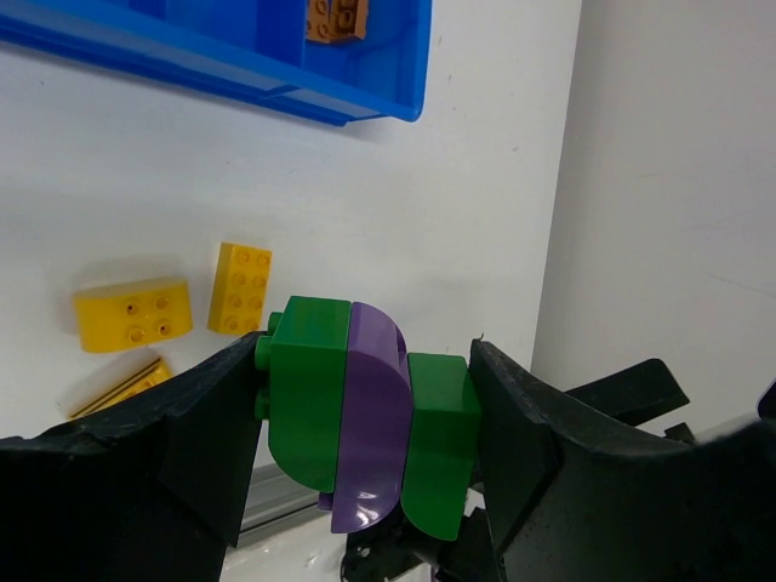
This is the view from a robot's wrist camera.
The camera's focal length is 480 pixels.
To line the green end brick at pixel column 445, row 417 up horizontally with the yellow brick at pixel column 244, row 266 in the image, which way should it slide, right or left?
left
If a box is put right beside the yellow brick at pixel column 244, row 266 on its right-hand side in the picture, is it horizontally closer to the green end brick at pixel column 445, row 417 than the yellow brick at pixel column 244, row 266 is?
yes
